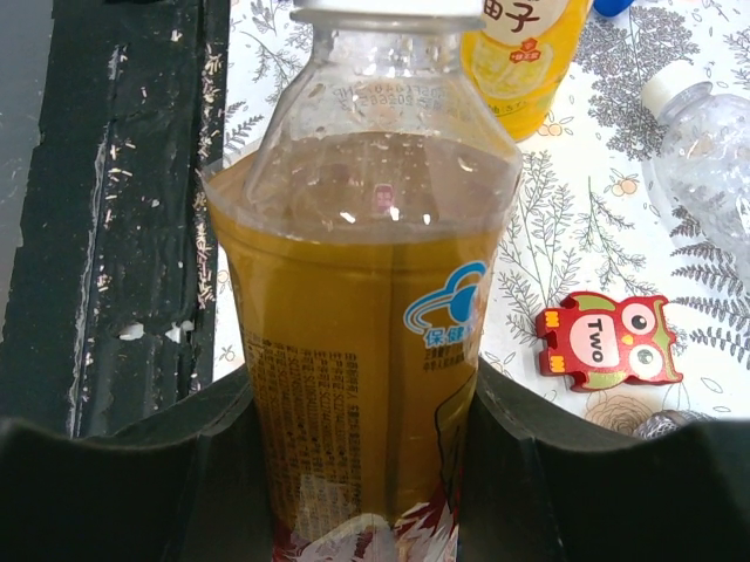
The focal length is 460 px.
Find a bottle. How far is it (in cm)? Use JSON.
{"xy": [701, 166], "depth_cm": 25.6}
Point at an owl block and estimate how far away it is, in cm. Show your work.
Location: (605, 342)
Edges: (546, 345), (671, 332)
Apparent size = √((671 - 546)² + (345 - 332)²) = 126 px
Real size ≈ 6.6 cm
Distance from the camera = focal length × real size / apparent size = 460 × 6.6 / 126 = 24.1 cm
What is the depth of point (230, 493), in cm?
7.4
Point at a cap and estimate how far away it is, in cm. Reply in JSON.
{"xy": [677, 76], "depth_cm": 27.1}
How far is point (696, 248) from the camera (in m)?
0.280
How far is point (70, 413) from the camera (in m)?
0.277
